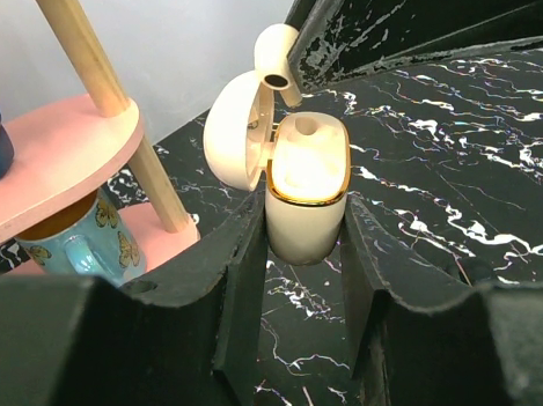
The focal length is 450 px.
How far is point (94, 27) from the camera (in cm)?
61.7
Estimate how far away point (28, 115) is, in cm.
47.3
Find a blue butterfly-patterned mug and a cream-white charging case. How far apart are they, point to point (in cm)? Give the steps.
Blue butterfly-patterned mug: at (83, 240), depth ≈ 39.7 cm
Cream-white charging case: at (305, 161), depth ≈ 12.6 cm
Gap across the image ≈ 21.3 cm
Depth gap = 39.7 - 12.6 = 27.1 cm
Distance = sqrt(gap across the image^2 + depth gap^2) = sqrt(21.3^2 + 27.1^2) = 34.5 cm
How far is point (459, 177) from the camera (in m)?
0.549
